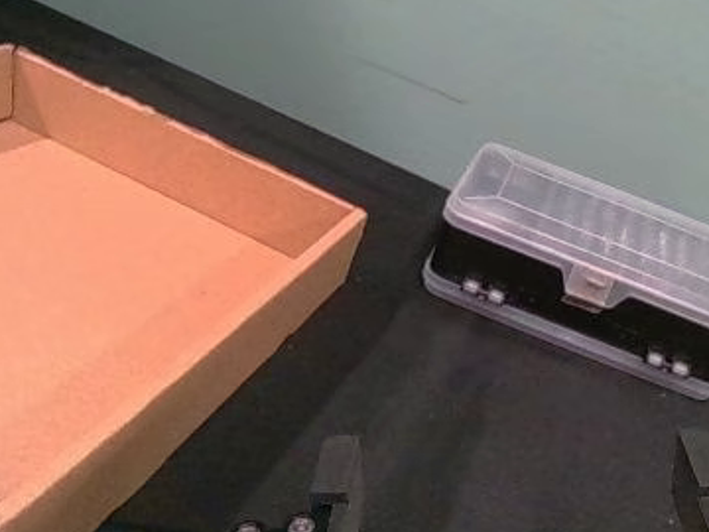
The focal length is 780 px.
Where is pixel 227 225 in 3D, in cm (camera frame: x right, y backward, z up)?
(-6.0, -38.4, 2.0)

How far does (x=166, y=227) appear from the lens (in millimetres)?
371

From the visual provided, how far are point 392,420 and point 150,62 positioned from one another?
316 millimetres

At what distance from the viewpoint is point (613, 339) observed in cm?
35.9

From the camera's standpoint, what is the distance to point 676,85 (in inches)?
24.77

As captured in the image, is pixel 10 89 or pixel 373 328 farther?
pixel 10 89

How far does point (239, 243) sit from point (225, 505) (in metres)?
0.14

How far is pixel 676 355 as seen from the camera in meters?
0.35

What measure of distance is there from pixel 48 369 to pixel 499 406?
17.1cm

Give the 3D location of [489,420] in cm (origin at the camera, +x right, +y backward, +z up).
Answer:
(5.5, -31.8, -6.3)

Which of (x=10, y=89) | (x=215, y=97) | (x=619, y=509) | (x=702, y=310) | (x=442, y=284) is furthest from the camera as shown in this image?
(x=215, y=97)

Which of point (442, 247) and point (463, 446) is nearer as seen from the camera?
point (463, 446)

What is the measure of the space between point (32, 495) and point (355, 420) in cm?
12.7

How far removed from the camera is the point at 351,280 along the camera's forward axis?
0.37 m

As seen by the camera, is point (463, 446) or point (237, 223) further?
point (237, 223)

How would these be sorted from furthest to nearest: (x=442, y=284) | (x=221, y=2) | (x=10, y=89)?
(x=221, y=2), (x=10, y=89), (x=442, y=284)

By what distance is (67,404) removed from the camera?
27.7 cm

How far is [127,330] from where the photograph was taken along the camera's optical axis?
1.023 feet

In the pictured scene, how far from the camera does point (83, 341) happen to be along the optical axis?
0.988ft

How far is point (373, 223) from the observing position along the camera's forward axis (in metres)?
0.42

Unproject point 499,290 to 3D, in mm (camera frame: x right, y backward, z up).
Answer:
(69, -364, -12)

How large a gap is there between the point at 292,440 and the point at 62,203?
0.16 meters

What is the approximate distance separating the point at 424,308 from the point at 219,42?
55.3cm
